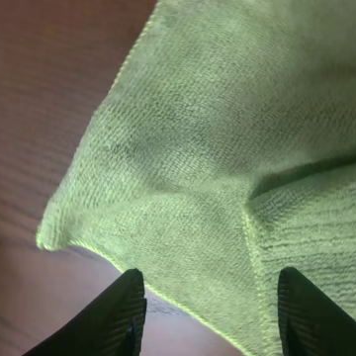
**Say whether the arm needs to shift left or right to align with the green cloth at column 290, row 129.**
Right.

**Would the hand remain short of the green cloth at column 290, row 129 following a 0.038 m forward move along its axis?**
Yes.

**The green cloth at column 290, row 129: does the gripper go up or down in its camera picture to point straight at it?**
Up.

